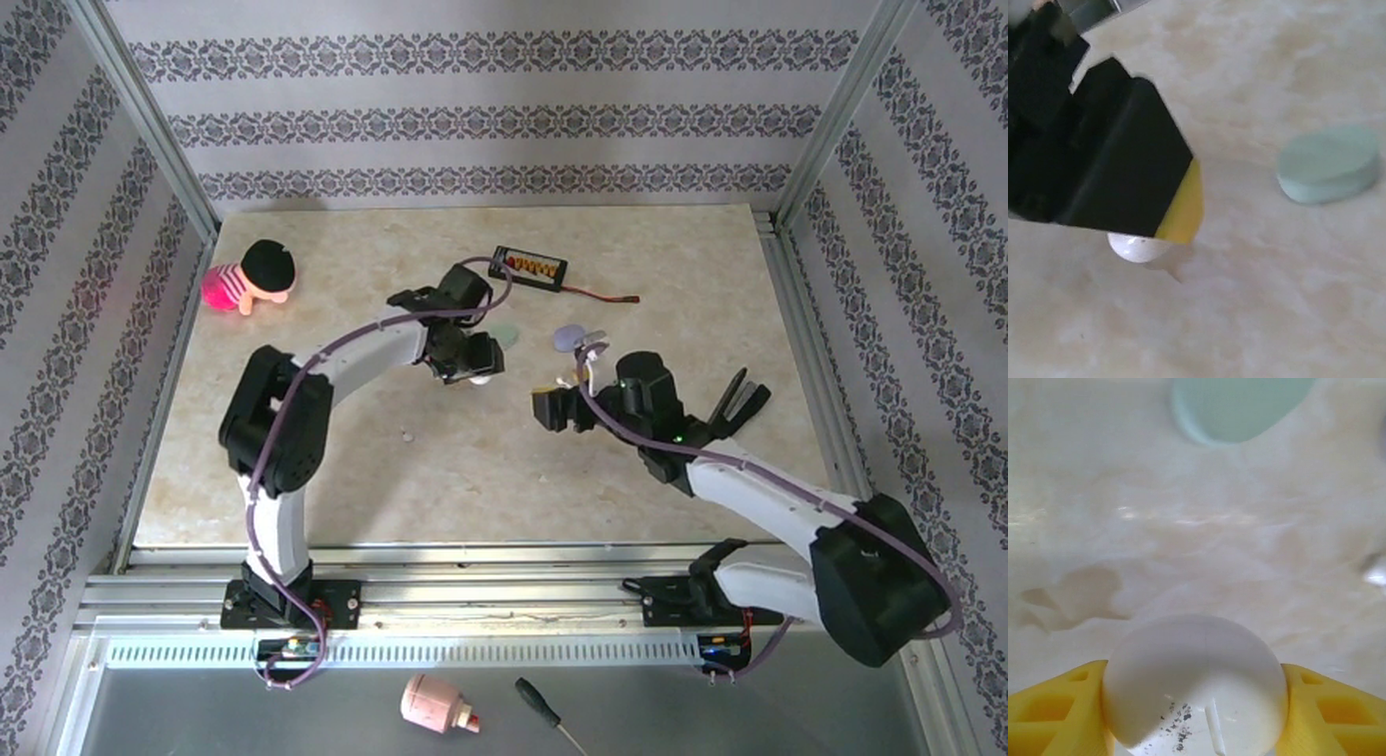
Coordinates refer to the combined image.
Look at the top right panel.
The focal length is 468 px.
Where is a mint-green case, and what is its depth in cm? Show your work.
Pixel: (1329, 163)
Opposite edges: (1277, 176), (1379, 154)
Size in the image = √((1379 − 1277)² + (176 − 154)²) = 104 px
Actual size ≈ 5.7 cm
Depth = focal length × actual size ÷ size in the image = 468 × 5.7 ÷ 104 = 25.6 cm
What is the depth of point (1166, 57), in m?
0.424
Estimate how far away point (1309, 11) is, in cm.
39.7
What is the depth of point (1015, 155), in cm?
14.3
